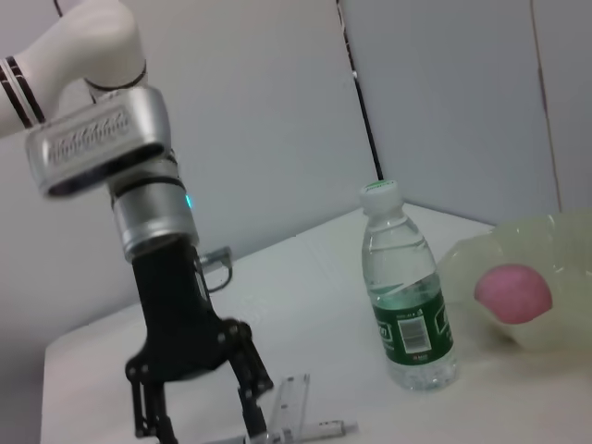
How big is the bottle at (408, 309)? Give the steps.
Real span ~ 18.4 cm
Opposite edges: (377, 182), (429, 390)
Span in the image = sqrt((429 - 377)**2 + (390 - 182)**2) = 214 px
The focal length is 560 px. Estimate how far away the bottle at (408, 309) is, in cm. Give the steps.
Distance from the camera = focal length * real span / span in the image = 560 * 18.4 / 214 = 48.1 cm
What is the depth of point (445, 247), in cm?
74.9
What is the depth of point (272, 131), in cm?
91.4
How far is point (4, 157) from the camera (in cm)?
79.4
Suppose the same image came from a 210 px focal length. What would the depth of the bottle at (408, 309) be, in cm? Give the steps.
Distance from the camera = focal length * real span / span in the image = 210 * 18.4 / 214 = 18.1 cm
